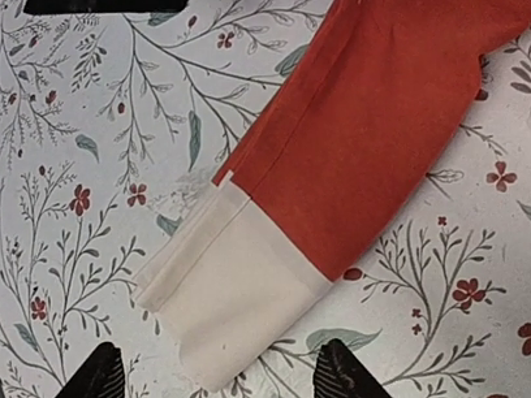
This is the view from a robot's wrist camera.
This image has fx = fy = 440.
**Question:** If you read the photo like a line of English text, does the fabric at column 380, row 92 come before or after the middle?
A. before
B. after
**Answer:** B

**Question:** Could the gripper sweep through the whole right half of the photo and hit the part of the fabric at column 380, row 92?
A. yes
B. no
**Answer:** A

